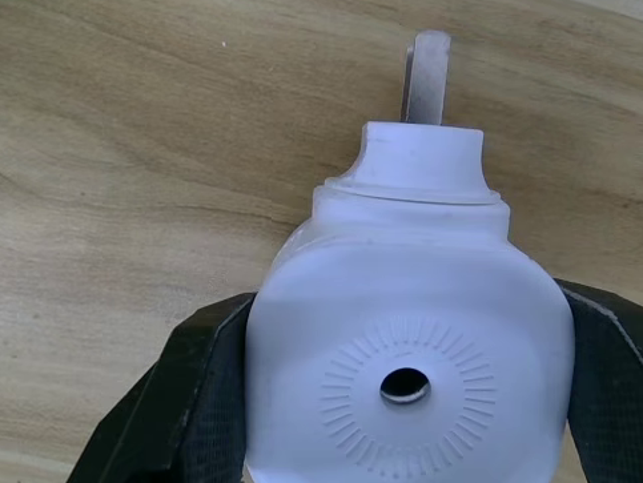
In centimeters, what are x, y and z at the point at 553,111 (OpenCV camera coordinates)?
(5.0, -2.8, 10.9)

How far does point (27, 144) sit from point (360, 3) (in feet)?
0.254

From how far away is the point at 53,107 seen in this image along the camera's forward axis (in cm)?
11.4

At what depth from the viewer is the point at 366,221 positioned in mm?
84

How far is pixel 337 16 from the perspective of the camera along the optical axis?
10.7 cm

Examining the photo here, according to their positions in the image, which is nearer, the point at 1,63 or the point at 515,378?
the point at 515,378

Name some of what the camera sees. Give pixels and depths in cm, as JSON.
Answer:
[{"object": "white mosquito repellent heater", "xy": [404, 391], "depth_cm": 8.8}, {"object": "metal prong", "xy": [430, 77], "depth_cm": 10.0}]

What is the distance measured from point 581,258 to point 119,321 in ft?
0.359

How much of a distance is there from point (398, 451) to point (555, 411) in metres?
0.028

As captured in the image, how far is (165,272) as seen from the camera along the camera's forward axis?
4.81 inches

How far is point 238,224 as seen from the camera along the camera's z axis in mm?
118

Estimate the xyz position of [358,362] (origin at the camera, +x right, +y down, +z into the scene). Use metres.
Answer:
(0.006, 0.020, 0.084)

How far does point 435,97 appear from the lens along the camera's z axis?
101 millimetres

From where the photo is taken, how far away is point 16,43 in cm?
11.1

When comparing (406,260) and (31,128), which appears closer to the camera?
(406,260)

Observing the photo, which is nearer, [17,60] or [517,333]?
[517,333]

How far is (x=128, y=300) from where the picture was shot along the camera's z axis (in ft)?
0.408

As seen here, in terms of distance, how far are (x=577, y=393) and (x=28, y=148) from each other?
12.1 cm
